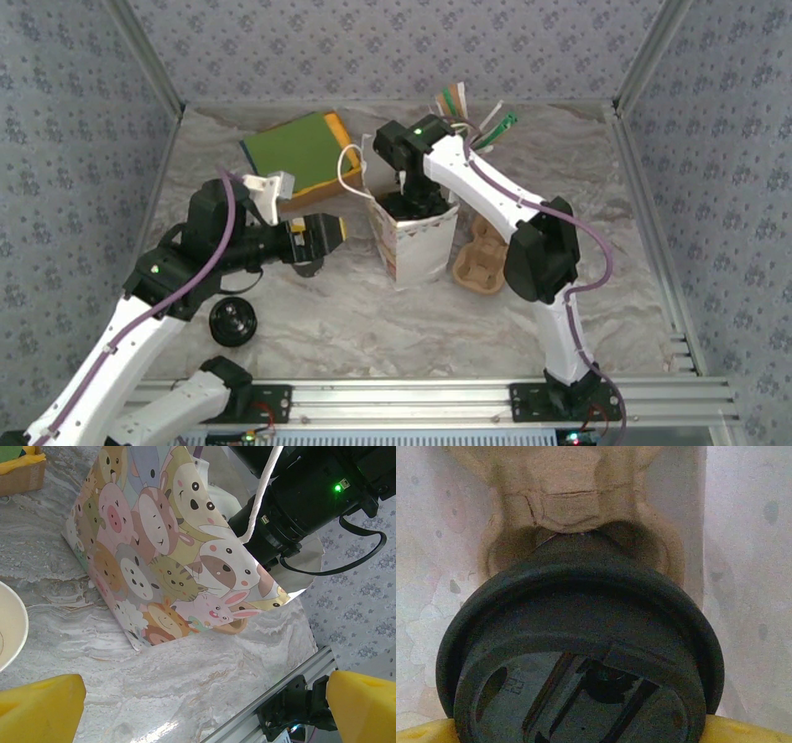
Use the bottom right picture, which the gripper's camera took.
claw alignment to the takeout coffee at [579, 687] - right by 0.000m and up by 0.025m
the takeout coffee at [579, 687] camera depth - 0.074m
